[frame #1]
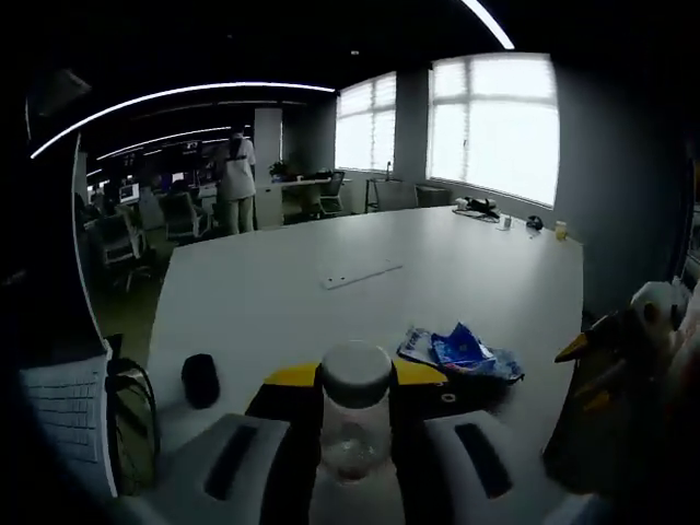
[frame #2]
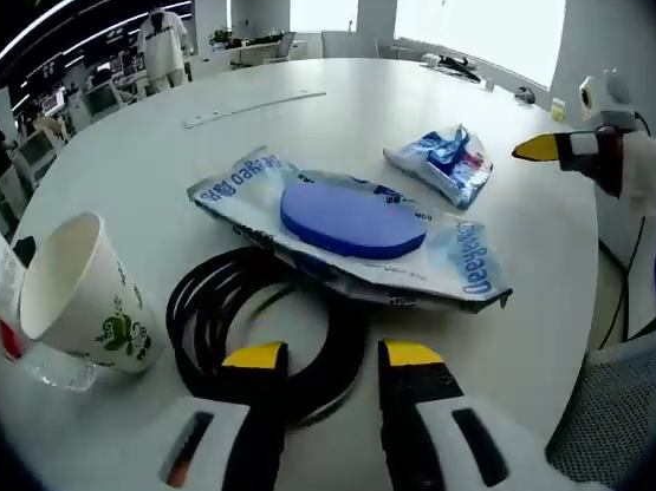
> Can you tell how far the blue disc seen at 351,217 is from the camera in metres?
0.16
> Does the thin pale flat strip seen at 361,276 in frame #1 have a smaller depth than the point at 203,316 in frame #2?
no
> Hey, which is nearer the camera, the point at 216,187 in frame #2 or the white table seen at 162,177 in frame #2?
point at 216,187 in frame #2
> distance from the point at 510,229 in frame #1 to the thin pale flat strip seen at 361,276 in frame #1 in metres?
1.21
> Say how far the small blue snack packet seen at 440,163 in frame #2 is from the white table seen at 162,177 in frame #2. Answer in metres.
0.31
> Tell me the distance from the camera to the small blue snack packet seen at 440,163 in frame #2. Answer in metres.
0.22
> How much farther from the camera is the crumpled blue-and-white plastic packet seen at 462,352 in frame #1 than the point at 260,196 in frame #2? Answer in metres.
0.14
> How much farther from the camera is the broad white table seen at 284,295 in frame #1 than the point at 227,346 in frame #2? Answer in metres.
0.40
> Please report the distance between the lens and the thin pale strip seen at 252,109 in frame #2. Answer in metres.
0.39
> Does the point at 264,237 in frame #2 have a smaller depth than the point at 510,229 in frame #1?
yes
